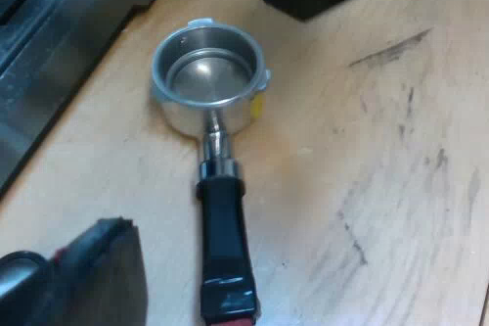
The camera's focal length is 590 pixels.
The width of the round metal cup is 5.9 cm.
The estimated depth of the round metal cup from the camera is 34.6 cm.
